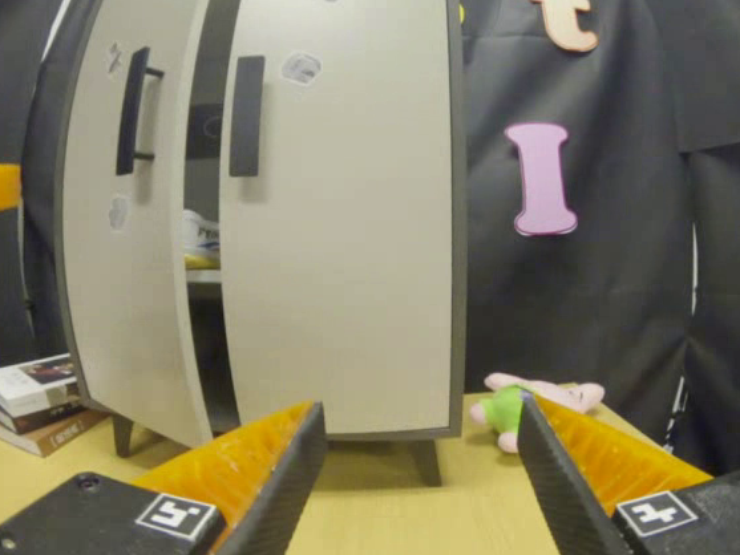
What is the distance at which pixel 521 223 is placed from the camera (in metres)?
0.969

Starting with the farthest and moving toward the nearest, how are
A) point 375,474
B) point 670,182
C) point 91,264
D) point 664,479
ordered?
point 670,182 → point 375,474 → point 91,264 → point 664,479

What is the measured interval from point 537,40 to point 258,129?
95.3 centimetres

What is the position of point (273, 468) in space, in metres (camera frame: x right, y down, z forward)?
(-0.029, 0.063, 0.110)

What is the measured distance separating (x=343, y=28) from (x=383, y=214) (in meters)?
0.257

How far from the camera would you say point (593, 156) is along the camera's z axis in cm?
94.9

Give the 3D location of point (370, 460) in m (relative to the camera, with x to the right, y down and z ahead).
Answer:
(-0.006, 0.309, 0.583)

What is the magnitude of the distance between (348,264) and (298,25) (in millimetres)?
325

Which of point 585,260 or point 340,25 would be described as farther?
point 585,260

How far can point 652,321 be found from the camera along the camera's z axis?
3.220 feet

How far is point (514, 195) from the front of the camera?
0.976 metres

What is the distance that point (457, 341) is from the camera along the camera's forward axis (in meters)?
0.487

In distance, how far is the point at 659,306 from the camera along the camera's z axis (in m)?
0.970

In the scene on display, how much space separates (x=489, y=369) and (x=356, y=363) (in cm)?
65.4

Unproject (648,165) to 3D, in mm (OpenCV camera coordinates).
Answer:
(740, -328, 923)

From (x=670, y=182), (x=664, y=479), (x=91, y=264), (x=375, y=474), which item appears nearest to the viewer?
(x=664, y=479)

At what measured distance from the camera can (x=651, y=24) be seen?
86.0 cm

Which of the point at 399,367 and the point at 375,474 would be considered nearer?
the point at 399,367

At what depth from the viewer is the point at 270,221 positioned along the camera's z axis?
44.9 centimetres

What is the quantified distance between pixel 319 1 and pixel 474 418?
75.6 cm

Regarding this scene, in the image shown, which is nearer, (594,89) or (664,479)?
(664,479)

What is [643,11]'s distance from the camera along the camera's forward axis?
86.4cm

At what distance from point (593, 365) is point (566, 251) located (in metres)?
0.369
